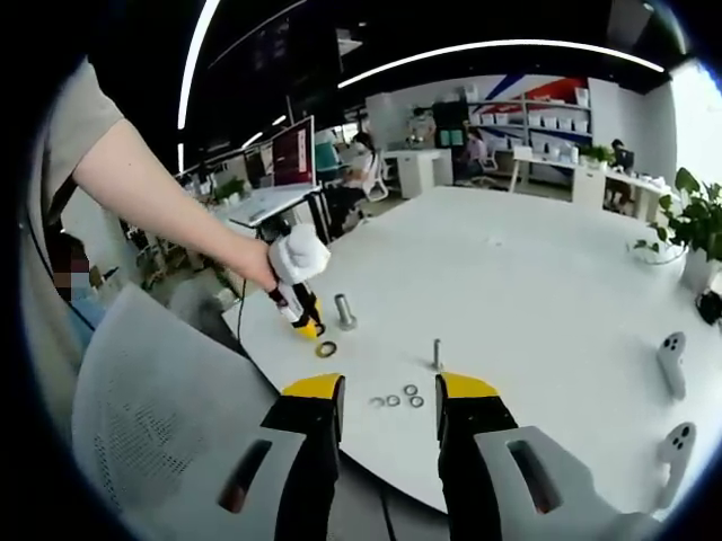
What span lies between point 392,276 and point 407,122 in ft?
18.811

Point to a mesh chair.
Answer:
[135, 383]

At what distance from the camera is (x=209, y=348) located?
0.294 meters

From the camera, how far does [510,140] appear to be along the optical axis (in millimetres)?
4099

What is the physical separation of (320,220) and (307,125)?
40.5 centimetres

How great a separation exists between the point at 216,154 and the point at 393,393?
5.862 meters

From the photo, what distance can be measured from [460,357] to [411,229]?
1.663 ft

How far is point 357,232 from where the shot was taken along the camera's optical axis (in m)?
0.800

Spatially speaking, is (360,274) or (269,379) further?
(360,274)

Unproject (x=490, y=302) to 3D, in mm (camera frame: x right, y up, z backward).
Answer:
(202, -58, -404)

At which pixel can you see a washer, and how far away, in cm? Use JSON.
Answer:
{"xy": [327, 348], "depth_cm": 37.9}

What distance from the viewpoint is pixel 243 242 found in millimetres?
289

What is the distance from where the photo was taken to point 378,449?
221 millimetres

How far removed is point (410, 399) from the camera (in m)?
0.276

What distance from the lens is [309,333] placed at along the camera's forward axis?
37.9 cm

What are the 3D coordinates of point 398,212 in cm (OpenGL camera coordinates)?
(7.4, 22.9, -91.8)

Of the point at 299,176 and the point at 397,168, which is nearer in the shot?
the point at 299,176

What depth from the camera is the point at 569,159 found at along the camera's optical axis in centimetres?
201.9

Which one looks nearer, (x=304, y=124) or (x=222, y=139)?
(x=304, y=124)

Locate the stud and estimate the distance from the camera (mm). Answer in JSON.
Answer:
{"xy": [344, 312], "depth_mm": 396}
